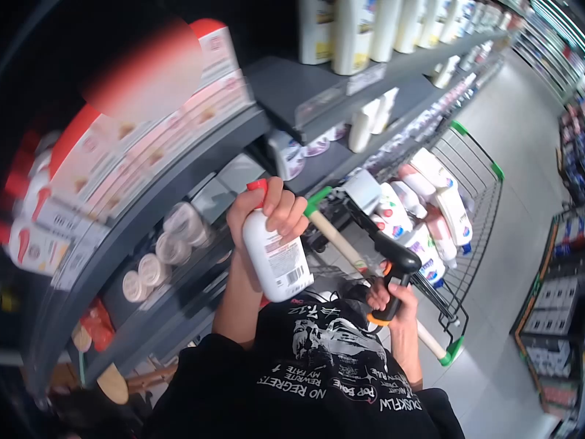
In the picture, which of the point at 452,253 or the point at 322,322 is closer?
the point at 322,322

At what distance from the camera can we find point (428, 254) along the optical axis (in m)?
0.624

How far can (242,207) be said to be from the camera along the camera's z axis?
0.796 ft

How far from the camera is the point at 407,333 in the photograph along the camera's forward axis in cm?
33.9

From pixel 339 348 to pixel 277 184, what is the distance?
263 millimetres

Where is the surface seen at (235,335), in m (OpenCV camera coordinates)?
(-0.094, 0.186, 0.320)

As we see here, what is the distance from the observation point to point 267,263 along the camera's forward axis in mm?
255

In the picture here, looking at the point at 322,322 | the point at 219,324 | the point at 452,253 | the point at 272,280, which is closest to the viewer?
the point at 272,280

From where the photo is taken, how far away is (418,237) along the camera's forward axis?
2.053 ft

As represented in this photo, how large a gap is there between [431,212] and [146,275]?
2.920 ft

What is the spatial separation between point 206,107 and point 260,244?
0.161 meters

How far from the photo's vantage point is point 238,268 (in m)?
0.304

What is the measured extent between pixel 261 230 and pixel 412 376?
1.309 feet

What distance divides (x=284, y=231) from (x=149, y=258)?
0.328 metres

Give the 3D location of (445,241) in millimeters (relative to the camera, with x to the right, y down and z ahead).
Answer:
(522, 75, 638)

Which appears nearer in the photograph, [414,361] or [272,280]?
[272,280]

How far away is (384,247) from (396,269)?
0.141 ft

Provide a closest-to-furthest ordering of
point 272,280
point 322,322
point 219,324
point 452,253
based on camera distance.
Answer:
point 272,280 → point 219,324 → point 322,322 → point 452,253

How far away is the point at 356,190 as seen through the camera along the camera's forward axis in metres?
0.497

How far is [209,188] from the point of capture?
40.9 cm

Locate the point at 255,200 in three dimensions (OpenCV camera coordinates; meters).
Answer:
(-0.040, -0.020, 0.239)

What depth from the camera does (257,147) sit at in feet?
2.278
